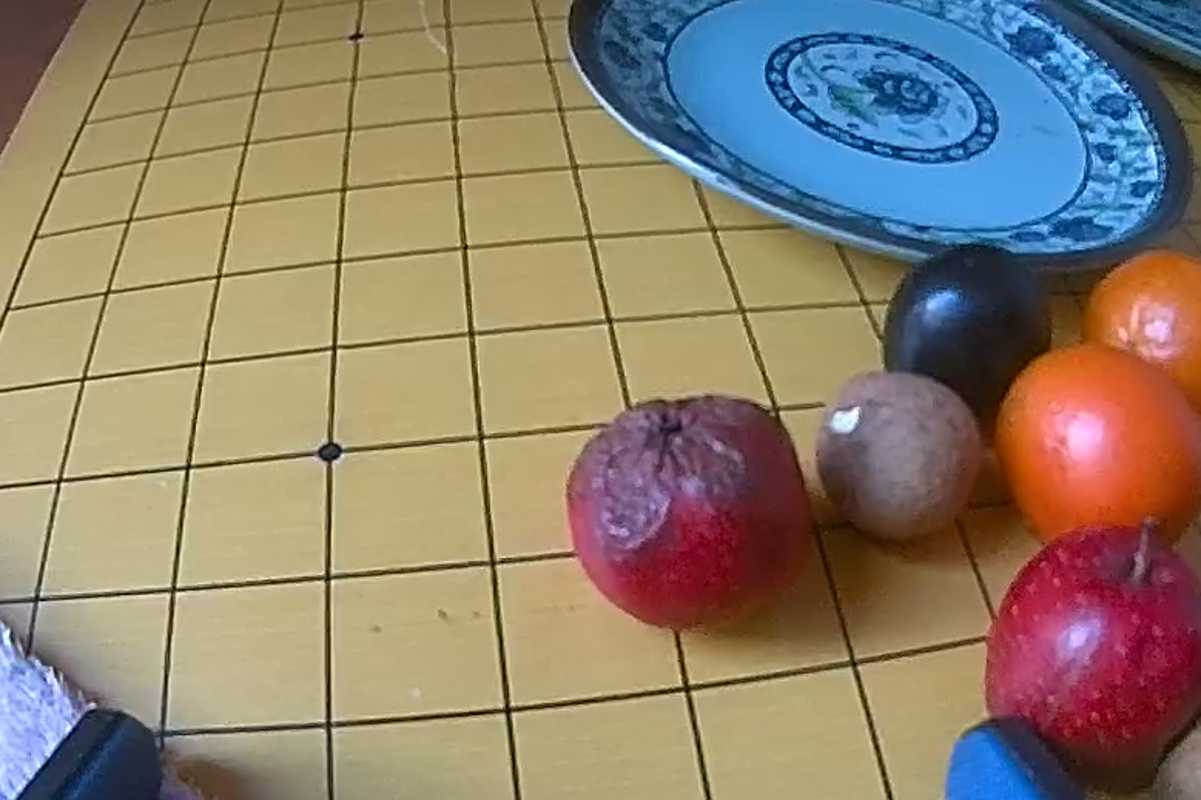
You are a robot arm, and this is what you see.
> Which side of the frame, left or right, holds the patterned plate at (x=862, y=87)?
right
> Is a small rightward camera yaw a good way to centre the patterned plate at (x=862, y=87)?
yes
